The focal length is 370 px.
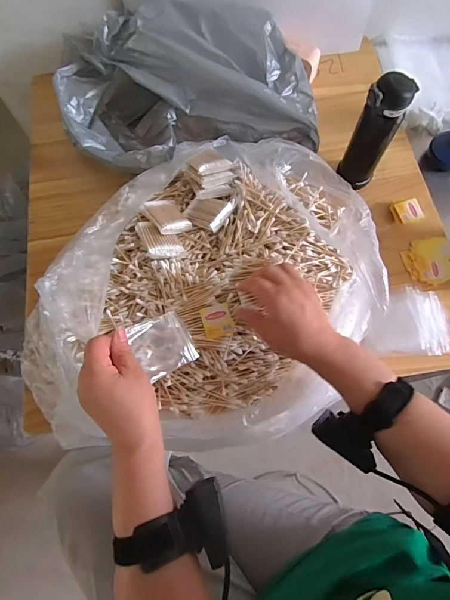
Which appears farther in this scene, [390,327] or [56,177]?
[56,177]

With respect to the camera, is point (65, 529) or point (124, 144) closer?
point (65, 529)

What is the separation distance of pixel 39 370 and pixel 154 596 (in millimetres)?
389

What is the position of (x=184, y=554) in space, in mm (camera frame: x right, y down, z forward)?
(-37, 229, 333)

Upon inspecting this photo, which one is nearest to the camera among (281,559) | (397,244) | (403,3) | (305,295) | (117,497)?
(117,497)

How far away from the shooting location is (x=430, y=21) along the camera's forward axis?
37.09 inches

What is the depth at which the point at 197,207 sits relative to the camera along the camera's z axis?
23.77 inches

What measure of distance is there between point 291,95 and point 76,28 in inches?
18.41

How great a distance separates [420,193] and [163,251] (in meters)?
0.52

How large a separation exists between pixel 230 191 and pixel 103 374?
37.8cm

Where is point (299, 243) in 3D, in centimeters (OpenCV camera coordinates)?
(11.5, -8.7, 57.2)

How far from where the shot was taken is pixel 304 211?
56.7 centimetres

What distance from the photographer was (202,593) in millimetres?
327

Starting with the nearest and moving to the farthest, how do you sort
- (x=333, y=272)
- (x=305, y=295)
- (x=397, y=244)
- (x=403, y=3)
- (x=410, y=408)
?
1. (x=410, y=408)
2. (x=305, y=295)
3. (x=333, y=272)
4. (x=397, y=244)
5. (x=403, y=3)

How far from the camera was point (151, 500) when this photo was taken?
1.099 ft

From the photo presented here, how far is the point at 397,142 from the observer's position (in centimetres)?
78.5

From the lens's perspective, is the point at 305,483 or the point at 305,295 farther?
the point at 305,483

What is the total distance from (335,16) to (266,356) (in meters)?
0.75

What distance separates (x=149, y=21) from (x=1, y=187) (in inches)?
28.18

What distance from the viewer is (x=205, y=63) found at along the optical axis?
0.65 meters

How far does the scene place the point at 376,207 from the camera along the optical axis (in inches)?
28.95

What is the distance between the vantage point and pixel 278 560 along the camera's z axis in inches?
18.93

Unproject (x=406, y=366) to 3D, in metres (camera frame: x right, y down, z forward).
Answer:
(0.304, 0.111, 0.621)
